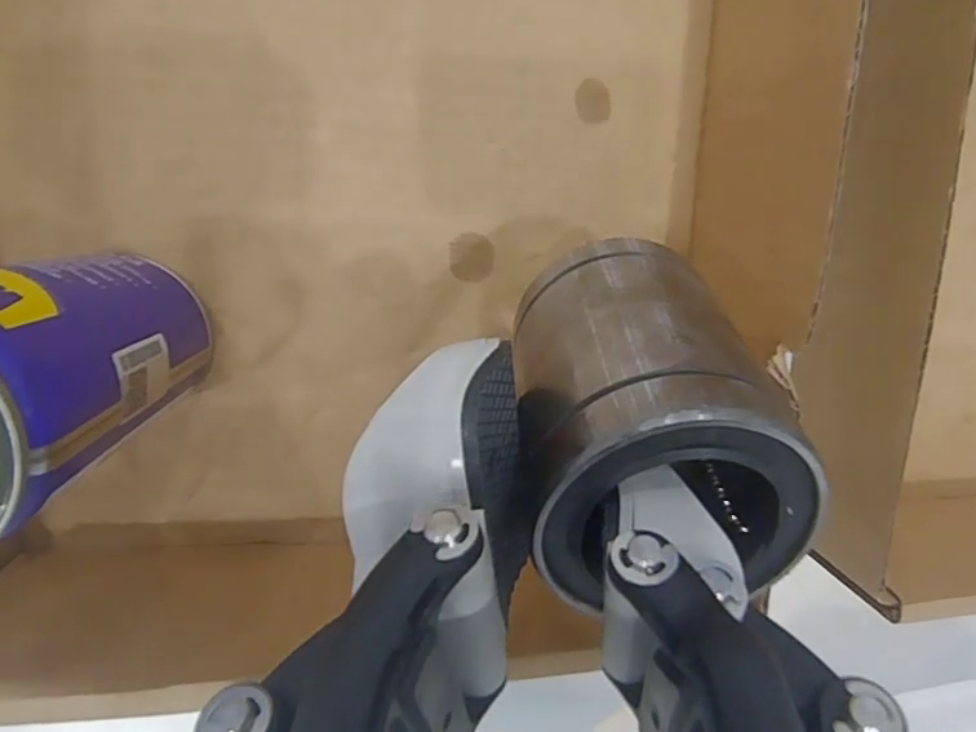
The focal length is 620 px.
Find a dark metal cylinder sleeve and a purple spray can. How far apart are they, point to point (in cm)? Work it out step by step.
Dark metal cylinder sleeve: at (637, 355), depth ≈ 11.7 cm
Purple spray can: at (27, 382), depth ≈ 9.1 cm
Difference in the image plane ≈ 9.7 cm
Depth difference = 11.7 − 9.1 = 2.6 cm
Total distance = √(difference in the image plane² + depth difference²) = √(9.7² + 2.6²) = 10.0 cm
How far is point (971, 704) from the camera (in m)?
0.152
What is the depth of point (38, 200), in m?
0.157
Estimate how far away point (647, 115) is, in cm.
18.5
